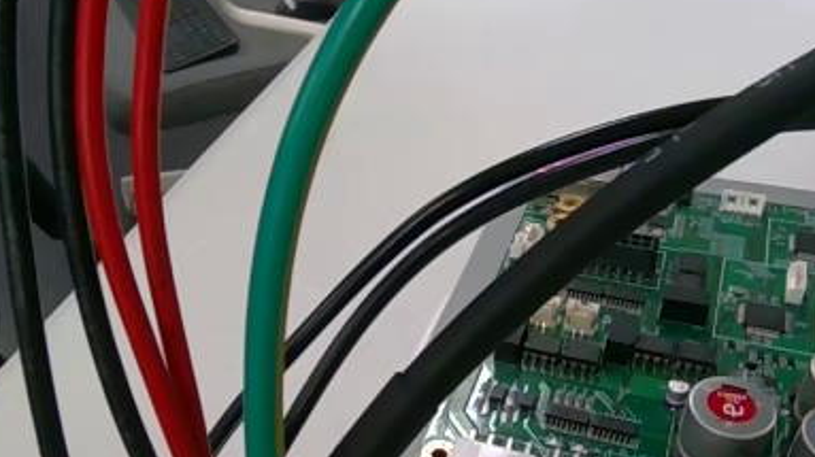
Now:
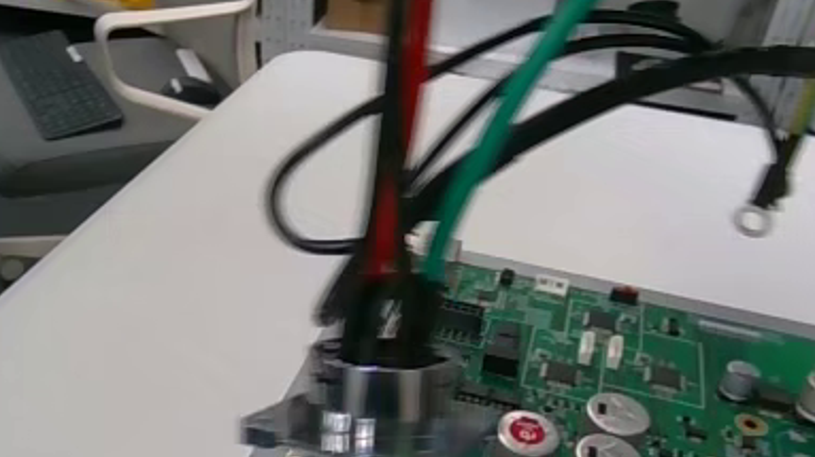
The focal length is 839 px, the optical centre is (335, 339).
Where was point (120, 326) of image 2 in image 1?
[240, 269]
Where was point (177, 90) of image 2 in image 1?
[291, 7]
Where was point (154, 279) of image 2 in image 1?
hidden
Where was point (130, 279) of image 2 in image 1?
[249, 217]
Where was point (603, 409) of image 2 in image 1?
out of view
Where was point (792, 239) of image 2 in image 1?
out of view
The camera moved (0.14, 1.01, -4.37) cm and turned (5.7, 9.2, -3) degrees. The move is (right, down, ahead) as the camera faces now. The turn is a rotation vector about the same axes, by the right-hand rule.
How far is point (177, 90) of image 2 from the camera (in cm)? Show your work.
In image 1: (291, 7)
Lens distortion: small
Corrected for the turn = (291, 7) rotated by (-5.7, -9.2, 3) degrees = (173, 90)
Disparity in x = 173 − 177 = -4 px, too small to triangulate
Depth by eye ≈ 139.4 cm
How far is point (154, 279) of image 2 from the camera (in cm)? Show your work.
In image 1: hidden, so can't triangulate
Depth by eye ≈ 57.6 cm
